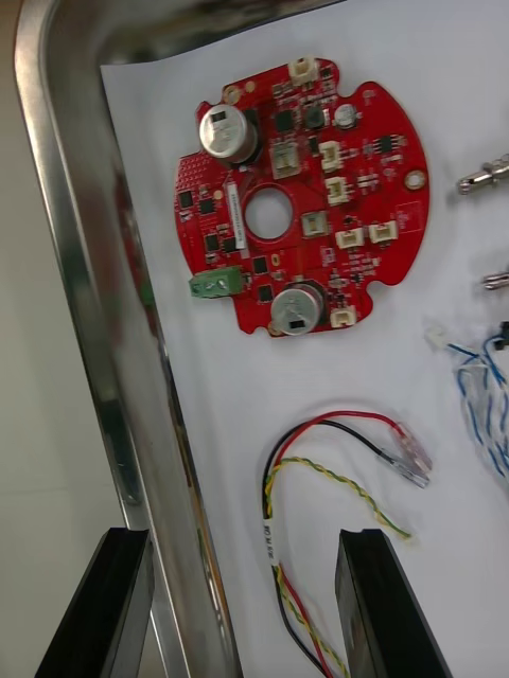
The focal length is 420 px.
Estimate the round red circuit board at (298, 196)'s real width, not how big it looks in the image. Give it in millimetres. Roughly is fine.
90
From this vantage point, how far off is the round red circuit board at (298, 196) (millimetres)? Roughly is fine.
145
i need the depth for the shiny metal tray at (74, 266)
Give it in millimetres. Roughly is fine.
140
